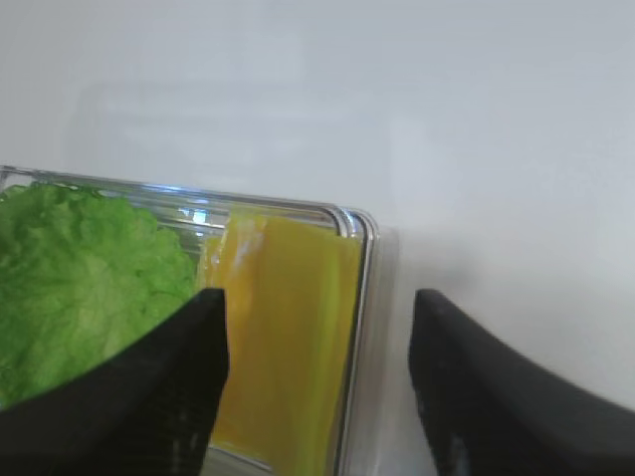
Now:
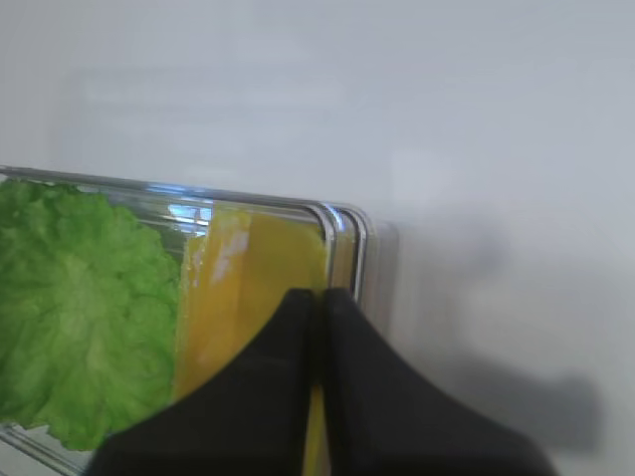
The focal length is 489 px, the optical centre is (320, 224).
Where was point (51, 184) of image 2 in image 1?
[75, 188]
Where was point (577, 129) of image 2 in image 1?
[559, 147]
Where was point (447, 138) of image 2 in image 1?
[444, 153]
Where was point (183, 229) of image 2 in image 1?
[199, 231]
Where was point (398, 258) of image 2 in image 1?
[398, 261]
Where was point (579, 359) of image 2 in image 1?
[560, 352]
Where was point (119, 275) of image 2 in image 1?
[137, 273]
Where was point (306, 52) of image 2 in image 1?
[317, 73]
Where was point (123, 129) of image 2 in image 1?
[140, 138]
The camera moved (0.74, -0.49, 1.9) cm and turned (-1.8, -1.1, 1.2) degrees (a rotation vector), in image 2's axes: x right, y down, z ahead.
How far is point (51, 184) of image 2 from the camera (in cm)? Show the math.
Match in image 1: (75, 188)
Lens distortion: small
Without the rotation = (75, 188) rotated by (1.8, 1.1, -1.2) degrees = (85, 178)
Shift in x = 85 - 51 = 34 px
Pixels from centre = 85 - 320 = -235 px
Depth = (focal length * move right - pixels from centre * move ahead) / shift = (489 * 0.74 - (-235) * 1.9) / 34 = (361.86 - (-446.5)) / 34 = 808.36 / 34 = 23.8 cm
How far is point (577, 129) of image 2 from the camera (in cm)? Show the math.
Match in image 1: (559, 147)
Lens distortion: small
Without the rotation = (559, 147) rotated by (1.8, 1.1, -1.2) degrees = (570, 125)
Shift in x = 570 - 577 = -7 px, too small to triangulate
Depth ≈ 17.2 cm
